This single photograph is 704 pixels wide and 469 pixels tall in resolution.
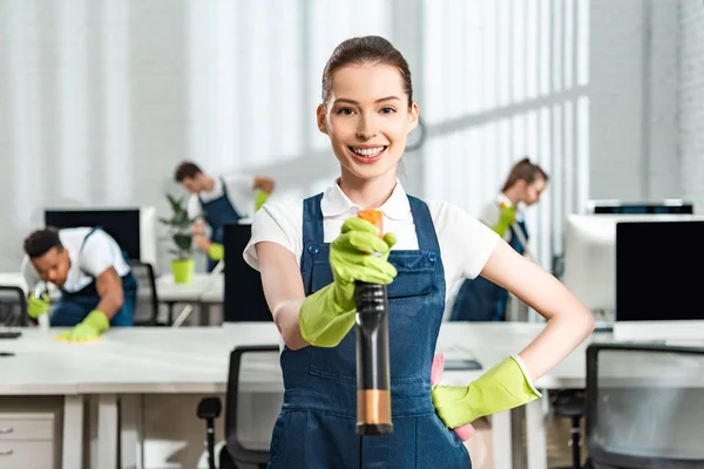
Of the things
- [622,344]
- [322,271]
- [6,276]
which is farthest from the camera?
[6,276]

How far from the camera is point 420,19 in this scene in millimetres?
7465

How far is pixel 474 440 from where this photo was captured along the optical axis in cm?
304

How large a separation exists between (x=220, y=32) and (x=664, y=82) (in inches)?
132

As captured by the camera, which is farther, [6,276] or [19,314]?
[6,276]

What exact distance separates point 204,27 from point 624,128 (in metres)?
3.25

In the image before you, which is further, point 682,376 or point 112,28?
point 112,28

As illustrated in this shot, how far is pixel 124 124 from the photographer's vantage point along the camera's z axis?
7449mm

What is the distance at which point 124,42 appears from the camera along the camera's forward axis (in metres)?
7.44

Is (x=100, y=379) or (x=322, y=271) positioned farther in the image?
(x=100, y=379)

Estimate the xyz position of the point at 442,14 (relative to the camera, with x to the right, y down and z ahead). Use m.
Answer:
(0.68, -1.66, 7.46)

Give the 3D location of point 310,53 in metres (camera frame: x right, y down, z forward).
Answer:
(-0.31, -1.36, 7.42)

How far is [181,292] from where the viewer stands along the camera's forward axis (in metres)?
5.47

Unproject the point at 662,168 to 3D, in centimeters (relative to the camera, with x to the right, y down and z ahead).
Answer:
(235, -50, 748)

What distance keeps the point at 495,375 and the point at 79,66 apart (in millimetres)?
6634

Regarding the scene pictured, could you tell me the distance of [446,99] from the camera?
7461 mm

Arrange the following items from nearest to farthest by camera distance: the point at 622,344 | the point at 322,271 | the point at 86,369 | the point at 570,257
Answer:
1. the point at 322,271
2. the point at 622,344
3. the point at 86,369
4. the point at 570,257

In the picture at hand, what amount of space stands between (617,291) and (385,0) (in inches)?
183

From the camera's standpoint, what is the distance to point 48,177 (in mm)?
7445

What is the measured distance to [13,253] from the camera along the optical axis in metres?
7.48

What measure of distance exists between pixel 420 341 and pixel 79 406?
198 centimetres

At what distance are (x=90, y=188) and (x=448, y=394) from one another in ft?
21.2

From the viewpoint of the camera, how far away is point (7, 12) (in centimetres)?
742
